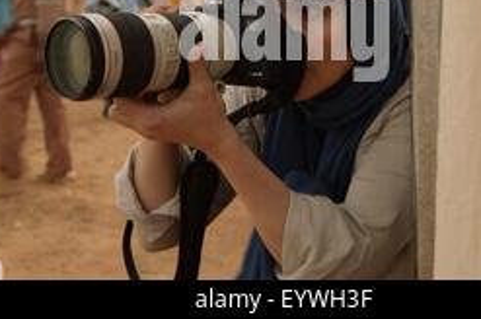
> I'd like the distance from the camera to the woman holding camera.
About 2.28 m.
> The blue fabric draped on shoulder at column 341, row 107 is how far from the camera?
About 2.16 m.
